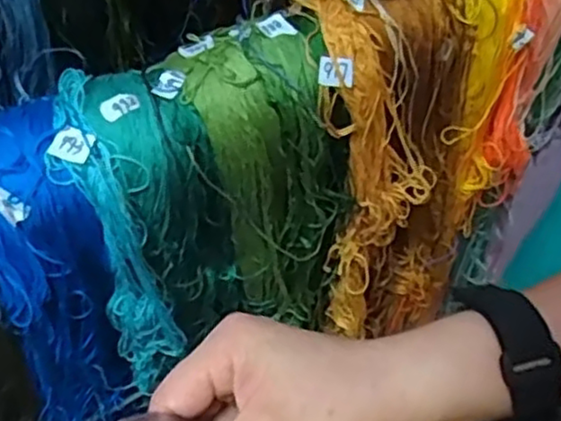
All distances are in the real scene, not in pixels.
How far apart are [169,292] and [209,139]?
4.90 inches

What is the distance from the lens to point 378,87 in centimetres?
49.1

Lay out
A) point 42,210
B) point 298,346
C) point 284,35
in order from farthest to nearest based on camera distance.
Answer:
point 284,35, point 42,210, point 298,346

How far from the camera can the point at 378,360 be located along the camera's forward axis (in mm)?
283

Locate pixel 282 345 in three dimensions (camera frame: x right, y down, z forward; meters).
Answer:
(0.001, 0.054, 0.282)

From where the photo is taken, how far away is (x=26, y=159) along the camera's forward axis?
1.321 feet

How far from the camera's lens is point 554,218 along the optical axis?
27.94 inches

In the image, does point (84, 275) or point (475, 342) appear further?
point (84, 275)

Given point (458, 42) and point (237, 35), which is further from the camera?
point (458, 42)

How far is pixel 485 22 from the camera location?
20.65 inches

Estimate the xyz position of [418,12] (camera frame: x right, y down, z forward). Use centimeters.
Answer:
(10.1, -14.5, 49.8)

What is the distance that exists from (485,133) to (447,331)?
1.212ft

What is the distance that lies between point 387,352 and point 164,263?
23.4 cm

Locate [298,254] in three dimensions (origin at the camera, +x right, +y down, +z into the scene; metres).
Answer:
(0.014, 0.034, 0.563)

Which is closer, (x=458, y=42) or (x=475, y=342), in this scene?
(x=475, y=342)

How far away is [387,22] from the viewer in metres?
0.485

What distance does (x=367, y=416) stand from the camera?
27.1cm

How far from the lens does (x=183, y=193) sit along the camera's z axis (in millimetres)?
461

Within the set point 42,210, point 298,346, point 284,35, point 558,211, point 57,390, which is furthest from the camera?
point 558,211

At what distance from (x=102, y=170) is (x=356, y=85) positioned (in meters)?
0.184

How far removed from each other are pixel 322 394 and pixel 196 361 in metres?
0.054

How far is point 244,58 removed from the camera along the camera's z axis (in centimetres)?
45.8

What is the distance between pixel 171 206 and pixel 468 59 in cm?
26.2
